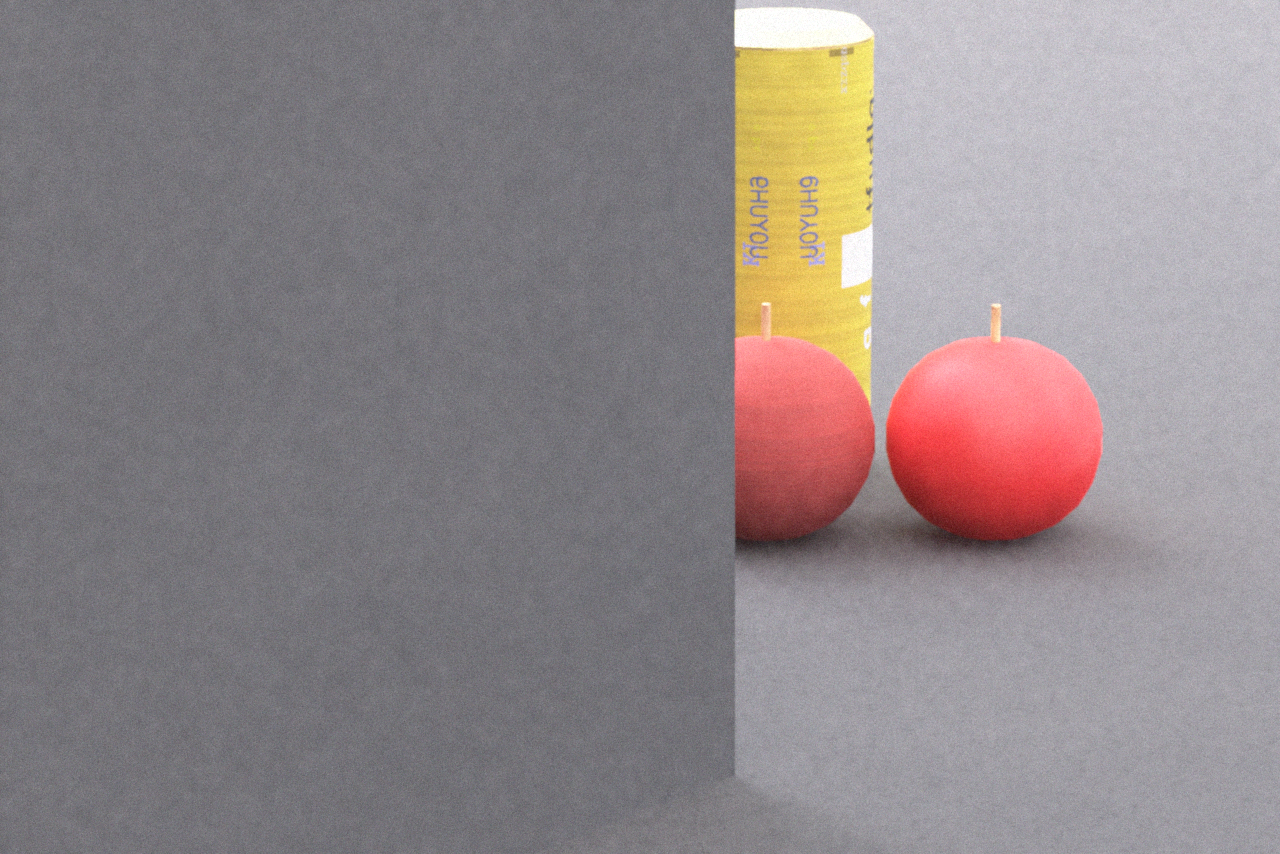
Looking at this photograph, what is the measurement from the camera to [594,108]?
2.723 ft

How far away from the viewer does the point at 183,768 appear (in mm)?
771

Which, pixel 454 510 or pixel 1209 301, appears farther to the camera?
pixel 1209 301

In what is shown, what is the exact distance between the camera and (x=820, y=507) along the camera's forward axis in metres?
1.073

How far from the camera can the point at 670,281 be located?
0.858m

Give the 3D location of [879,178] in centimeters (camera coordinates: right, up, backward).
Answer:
(9.8, 10.2, -161.3)

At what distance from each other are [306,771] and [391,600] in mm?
39

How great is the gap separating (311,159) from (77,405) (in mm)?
72

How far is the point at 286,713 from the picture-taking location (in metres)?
0.790

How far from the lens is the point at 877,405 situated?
1.241 meters

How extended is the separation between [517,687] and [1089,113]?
0.968 m

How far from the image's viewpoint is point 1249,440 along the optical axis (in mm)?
1196

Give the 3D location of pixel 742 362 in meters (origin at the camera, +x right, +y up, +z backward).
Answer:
(0.028, 0.018, -1.072)

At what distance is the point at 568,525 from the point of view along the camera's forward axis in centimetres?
84.5

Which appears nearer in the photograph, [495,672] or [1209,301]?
[495,672]

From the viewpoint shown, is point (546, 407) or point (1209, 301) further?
point (1209, 301)

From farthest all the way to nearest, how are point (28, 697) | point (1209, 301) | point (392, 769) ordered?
point (1209, 301) → point (392, 769) → point (28, 697)

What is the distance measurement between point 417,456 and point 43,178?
119 mm

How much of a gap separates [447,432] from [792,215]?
325 millimetres

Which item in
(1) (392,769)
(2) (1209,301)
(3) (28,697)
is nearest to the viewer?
(3) (28,697)

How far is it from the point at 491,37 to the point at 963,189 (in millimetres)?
802

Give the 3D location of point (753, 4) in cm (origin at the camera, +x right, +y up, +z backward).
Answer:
(6.0, 22.5, -209.6)

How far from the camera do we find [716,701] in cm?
89.3
